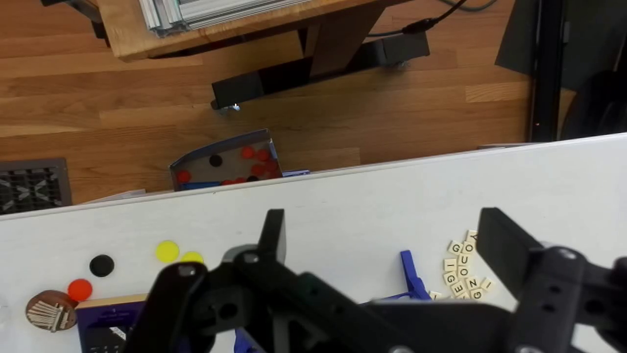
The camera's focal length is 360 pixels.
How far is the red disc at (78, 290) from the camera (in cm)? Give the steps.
Physical size ≈ 3.4 cm
Endpoints: (67, 290), (91, 290)
Apparent size = 91 - 67 = 24 px
Distance = focal length * physical size / apparent size = 360 * 3.4 / 24 = 51.0 cm
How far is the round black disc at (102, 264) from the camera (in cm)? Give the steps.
Physical size ≈ 3.6 cm
Endpoints: (90, 271), (112, 260)
Apparent size = sqrt((112 - 90)^2 + (271 - 260)^2) = 25 px
Distance = focal length * physical size / apparent size = 360 * 3.6 / 25 = 51.8 cm
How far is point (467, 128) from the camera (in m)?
1.186
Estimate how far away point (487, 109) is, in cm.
118.6
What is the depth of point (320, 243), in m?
0.548
